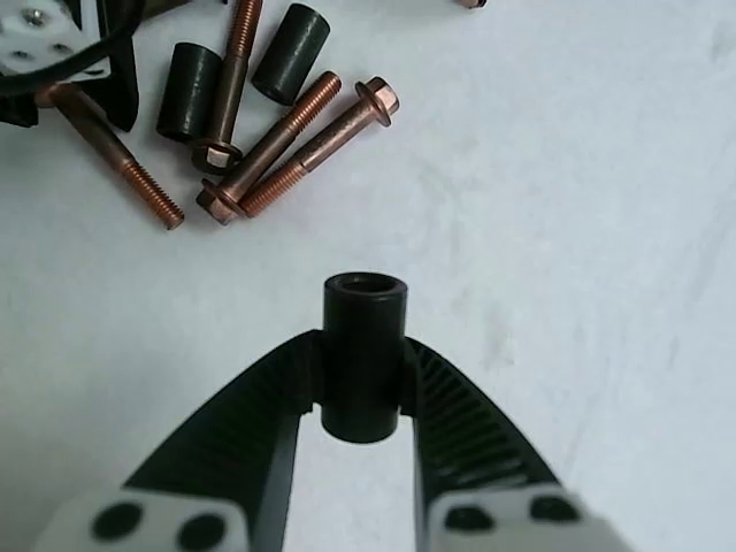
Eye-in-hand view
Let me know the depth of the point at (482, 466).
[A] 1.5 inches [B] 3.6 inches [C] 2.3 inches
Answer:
[B]
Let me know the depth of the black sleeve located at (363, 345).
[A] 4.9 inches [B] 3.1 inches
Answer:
[A]
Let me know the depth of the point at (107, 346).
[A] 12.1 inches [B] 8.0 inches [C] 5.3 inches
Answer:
[B]
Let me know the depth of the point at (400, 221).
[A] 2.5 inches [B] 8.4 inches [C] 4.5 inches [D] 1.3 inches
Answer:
[B]
